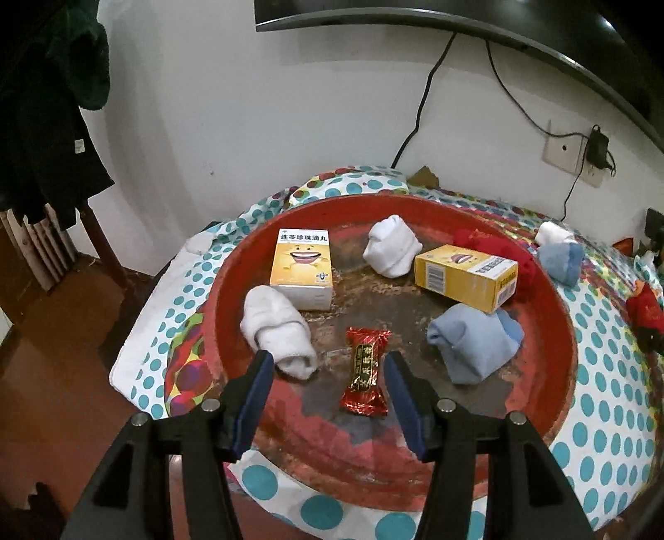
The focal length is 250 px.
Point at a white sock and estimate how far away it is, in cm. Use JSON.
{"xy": [393, 246], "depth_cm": 23.1}
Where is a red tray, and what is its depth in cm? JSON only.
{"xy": [358, 460], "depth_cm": 13.1}
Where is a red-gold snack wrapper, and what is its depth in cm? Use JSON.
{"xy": [363, 398], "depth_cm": 15.1}
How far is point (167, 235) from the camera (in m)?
0.81
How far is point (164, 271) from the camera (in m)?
0.52
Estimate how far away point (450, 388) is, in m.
0.16
